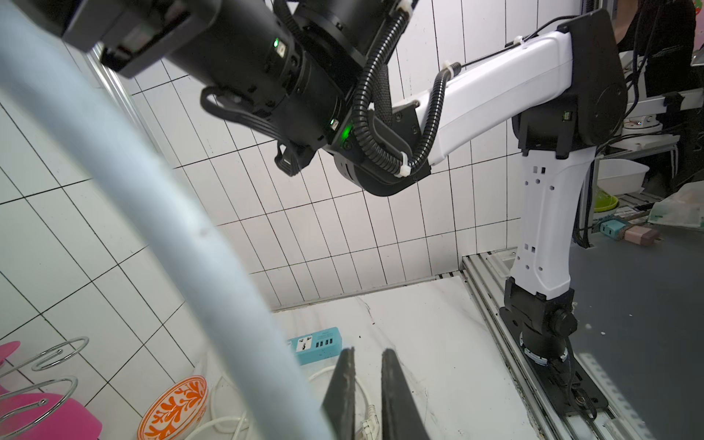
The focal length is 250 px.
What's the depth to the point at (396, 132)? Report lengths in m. 0.20 m
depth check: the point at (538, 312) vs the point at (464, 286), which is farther the point at (464, 286)
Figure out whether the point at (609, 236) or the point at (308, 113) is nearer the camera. the point at (308, 113)
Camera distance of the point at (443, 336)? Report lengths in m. 0.51 m
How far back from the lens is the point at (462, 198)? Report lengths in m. 0.63 m
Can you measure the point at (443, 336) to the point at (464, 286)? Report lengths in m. 0.15 m
